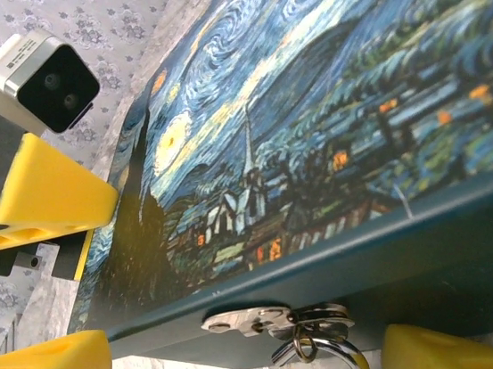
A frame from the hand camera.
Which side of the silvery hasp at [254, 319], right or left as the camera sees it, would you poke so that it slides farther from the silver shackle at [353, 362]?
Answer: right
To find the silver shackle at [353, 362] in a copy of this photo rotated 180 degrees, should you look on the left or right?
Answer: left
